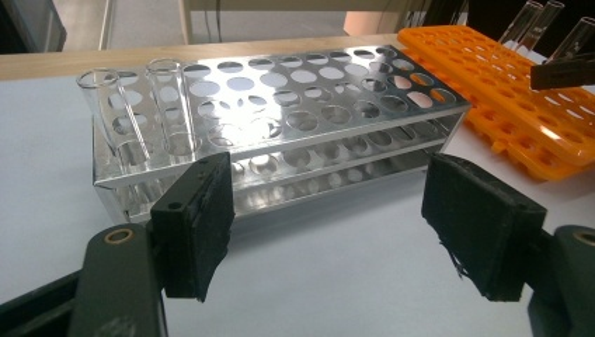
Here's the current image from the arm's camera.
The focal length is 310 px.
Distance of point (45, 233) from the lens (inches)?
7.6 inches.
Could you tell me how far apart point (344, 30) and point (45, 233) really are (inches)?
91.9 inches.
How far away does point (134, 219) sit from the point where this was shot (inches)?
6.4 inches.
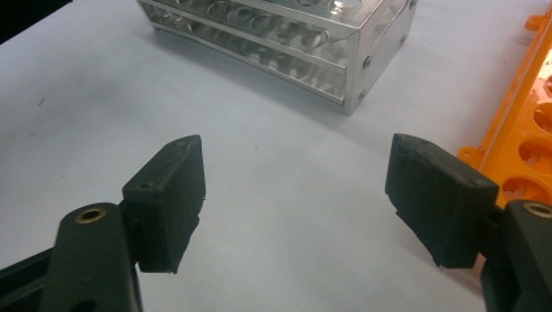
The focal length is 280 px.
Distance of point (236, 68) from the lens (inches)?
10.2 inches.
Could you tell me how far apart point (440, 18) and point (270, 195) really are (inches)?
8.6 inches.
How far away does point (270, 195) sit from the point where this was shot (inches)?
7.4 inches.
